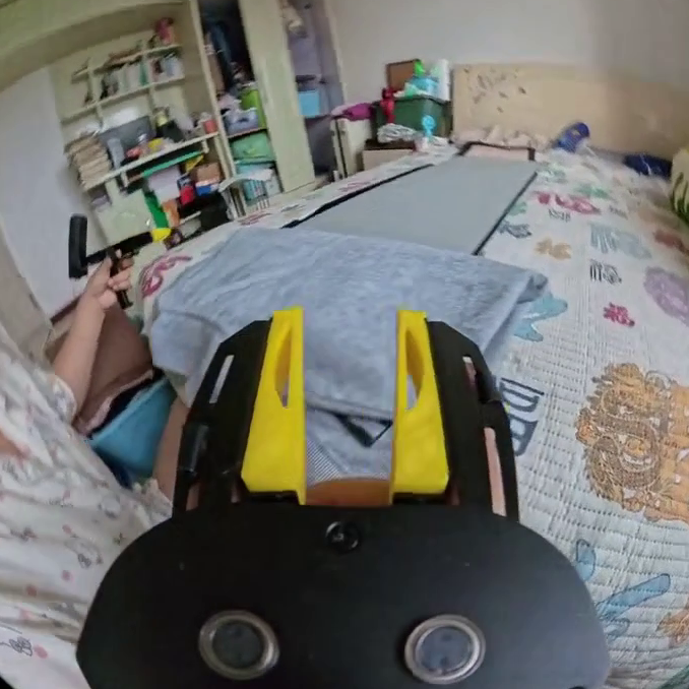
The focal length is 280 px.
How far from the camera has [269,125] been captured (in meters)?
3.234

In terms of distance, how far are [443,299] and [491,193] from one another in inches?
36.81

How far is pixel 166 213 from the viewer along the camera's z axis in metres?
3.261

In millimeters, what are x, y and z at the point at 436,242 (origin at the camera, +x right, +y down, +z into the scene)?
(267, -292, 761)

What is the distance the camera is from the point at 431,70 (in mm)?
2288

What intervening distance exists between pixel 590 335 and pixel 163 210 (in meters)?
4.487

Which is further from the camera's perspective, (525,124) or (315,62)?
(315,62)

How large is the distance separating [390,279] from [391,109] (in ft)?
11.259

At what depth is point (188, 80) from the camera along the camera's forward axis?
8.280 ft

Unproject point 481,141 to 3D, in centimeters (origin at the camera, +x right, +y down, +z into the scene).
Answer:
(132.4, -191.4, 210.0)

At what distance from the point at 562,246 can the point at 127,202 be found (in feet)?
13.425

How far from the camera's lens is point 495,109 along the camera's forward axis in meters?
2.201

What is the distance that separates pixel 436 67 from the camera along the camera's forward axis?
7.367 ft

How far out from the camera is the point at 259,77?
274.7 cm

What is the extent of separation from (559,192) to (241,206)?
3.856 m

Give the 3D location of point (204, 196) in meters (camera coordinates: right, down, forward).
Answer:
(-1.978, -2.021, 3.358)

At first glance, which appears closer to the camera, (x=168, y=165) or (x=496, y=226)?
(x=496, y=226)

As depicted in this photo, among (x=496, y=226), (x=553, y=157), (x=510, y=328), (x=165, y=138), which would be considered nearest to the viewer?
(x=510, y=328)

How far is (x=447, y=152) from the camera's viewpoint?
6.813 ft

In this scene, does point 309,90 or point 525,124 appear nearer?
point 525,124

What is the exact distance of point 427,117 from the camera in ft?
7.803

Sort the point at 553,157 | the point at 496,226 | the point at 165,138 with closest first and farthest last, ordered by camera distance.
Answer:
the point at 496,226
the point at 553,157
the point at 165,138

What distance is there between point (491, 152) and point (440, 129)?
1.190 metres
